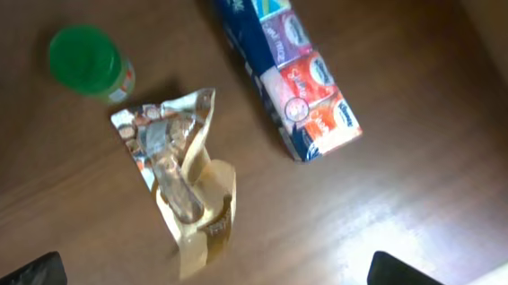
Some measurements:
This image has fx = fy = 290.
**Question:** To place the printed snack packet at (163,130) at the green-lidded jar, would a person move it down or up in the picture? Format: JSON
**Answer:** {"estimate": "up"}

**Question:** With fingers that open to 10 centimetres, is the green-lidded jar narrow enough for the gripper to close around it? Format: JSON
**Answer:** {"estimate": true}

